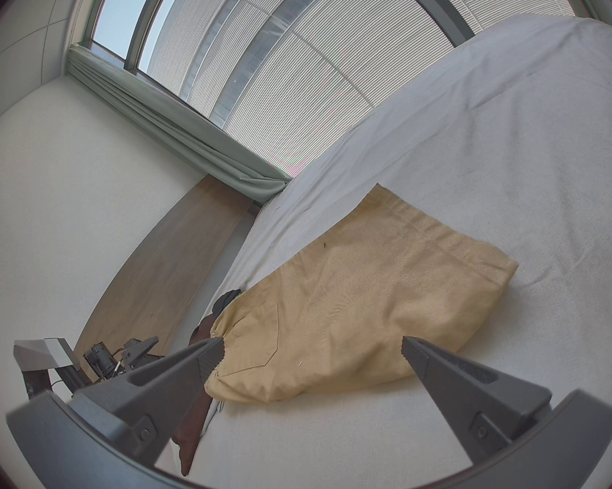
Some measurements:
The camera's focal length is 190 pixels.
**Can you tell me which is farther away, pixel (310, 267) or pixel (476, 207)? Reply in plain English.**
Measured from the camera, the farther of pixel (310, 267) and pixel (476, 207) is pixel (310, 267).

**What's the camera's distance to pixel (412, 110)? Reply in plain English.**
The depth of pixel (412, 110) is 40.7cm.

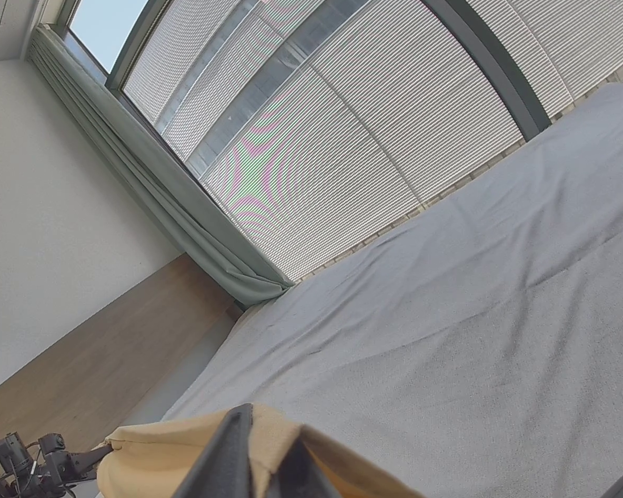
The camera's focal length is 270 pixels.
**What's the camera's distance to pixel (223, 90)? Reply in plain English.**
The depth of pixel (223, 90) is 118.9cm.

